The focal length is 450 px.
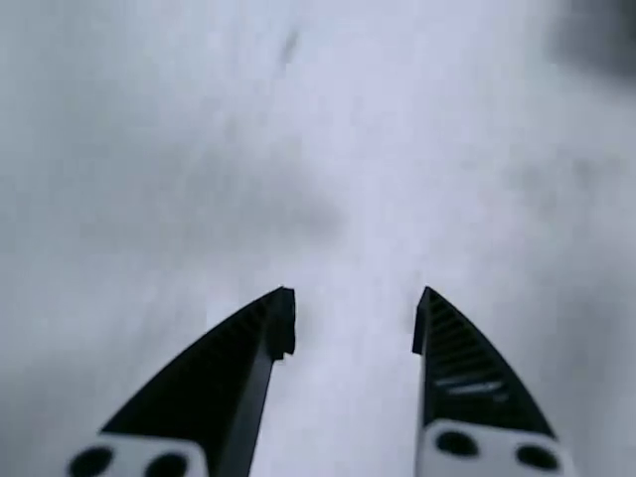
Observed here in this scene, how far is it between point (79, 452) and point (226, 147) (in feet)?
0.38

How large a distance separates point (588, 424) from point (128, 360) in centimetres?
16.9

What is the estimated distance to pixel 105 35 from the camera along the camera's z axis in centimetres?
16.7

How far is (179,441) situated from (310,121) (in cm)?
12.2

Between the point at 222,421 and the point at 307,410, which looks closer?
the point at 222,421

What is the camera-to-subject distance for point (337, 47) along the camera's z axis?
6.68 inches

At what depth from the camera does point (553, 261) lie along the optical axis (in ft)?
0.55

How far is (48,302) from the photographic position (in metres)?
0.16

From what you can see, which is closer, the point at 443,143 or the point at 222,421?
the point at 222,421

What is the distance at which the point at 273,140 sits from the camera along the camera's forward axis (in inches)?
6.57

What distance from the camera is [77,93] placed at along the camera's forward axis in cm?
16.5

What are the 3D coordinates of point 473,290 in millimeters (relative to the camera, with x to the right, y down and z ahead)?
(58, 19, 166)

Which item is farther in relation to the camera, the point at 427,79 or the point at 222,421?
the point at 427,79

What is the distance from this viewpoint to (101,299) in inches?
6.37

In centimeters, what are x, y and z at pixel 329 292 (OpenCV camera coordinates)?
(0.4, 2.0, 16.4)

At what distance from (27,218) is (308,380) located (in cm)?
11.7

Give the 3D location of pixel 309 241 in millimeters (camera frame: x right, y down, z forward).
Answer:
(-3, 1, 165)

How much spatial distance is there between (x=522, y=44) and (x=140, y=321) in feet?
0.58

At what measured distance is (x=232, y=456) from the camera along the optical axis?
0.08 m

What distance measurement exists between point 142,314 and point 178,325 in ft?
0.04

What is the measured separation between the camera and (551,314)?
0.17m
